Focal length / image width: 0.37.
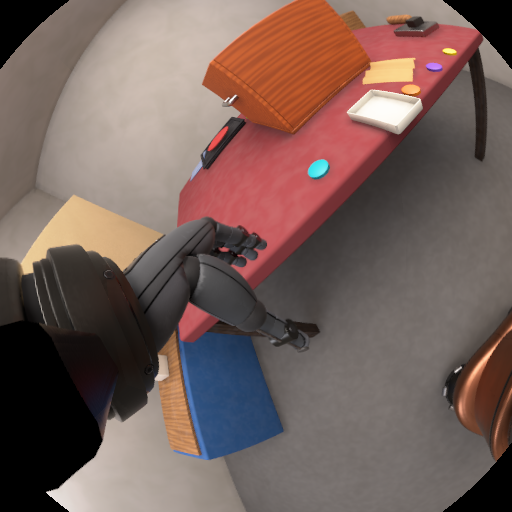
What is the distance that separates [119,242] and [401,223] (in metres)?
1.436

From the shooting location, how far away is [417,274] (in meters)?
0.667

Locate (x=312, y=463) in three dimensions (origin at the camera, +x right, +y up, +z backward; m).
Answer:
(0.322, -1.181, -0.582)

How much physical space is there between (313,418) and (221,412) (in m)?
0.499

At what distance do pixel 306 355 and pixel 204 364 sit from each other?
0.564m

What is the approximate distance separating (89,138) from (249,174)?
7.228 ft

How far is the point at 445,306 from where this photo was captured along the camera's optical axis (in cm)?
51.7

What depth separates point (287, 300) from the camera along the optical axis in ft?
3.892

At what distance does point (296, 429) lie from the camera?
0.768 meters

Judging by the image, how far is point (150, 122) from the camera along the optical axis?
143.0 centimetres

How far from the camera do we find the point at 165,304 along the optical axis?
6.1 centimetres

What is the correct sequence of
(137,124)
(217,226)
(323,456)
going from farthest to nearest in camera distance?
(137,124)
(323,456)
(217,226)

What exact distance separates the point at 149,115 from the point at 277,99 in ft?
6.175

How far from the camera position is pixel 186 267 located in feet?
0.252

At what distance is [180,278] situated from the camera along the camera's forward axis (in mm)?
70

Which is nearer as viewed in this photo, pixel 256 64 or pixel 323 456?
pixel 256 64

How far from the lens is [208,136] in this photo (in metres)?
1.761

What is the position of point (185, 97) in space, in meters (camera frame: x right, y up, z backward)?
(-0.717, 1.612, -1.374)

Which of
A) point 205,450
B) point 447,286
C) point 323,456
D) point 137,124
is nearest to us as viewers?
point 205,450

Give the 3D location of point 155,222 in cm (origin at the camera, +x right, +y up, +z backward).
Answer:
(-133.1, 44.4, -226.2)

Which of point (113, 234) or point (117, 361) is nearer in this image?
point (117, 361)

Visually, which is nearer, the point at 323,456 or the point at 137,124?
the point at 323,456

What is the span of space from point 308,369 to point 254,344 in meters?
0.457
